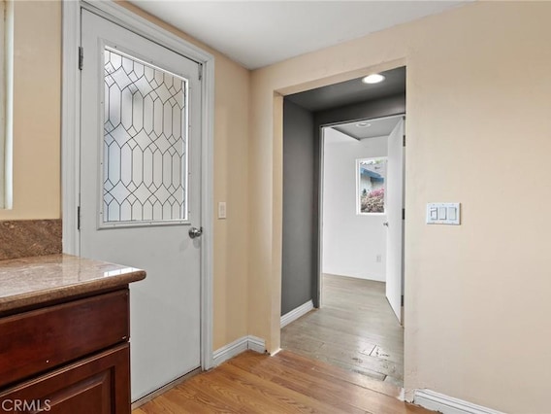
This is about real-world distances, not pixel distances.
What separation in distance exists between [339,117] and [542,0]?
1.96 meters

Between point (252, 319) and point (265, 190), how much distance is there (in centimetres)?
104

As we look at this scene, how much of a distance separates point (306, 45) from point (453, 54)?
0.91 metres

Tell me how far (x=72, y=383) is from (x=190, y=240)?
1214 millimetres

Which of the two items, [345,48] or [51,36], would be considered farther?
[345,48]

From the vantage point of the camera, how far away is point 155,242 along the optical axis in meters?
1.86

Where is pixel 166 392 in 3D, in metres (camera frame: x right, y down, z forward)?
(-0.66, 1.12, 1.90)

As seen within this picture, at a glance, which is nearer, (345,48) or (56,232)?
(56,232)

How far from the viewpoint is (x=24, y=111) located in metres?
1.35

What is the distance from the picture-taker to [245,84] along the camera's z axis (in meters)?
2.47

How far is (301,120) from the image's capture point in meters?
3.27

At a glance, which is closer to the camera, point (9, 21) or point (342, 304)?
point (9, 21)

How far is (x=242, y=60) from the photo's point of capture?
7.64 feet

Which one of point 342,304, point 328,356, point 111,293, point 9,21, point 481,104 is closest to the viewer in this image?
point 111,293

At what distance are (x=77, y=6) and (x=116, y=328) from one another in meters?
1.47

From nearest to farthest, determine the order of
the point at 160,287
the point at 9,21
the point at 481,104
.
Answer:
the point at 9,21
the point at 481,104
the point at 160,287

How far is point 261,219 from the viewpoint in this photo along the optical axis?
2.45 metres

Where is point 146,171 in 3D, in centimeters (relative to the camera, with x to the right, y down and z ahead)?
(-74, -21, 183)

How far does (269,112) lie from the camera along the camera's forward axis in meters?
2.39

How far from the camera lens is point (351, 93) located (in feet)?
9.36

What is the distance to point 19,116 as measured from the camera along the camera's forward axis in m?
1.34

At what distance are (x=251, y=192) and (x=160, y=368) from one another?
134cm

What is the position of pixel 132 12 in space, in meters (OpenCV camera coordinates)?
(-0.77, -1.05, 1.69)
